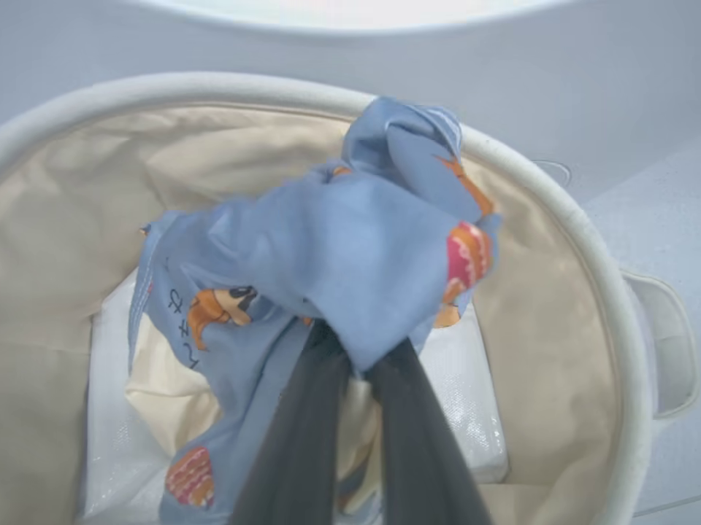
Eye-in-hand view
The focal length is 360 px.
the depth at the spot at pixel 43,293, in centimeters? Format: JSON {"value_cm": 18.5}
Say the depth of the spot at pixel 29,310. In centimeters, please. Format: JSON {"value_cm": 18.0}
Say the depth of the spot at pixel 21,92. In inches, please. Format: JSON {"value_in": 6.6}
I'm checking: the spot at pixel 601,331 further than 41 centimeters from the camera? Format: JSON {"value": false}
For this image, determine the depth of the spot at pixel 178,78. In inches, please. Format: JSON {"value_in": 6.3}
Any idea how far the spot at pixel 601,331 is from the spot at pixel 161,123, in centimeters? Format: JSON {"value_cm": 23.6}
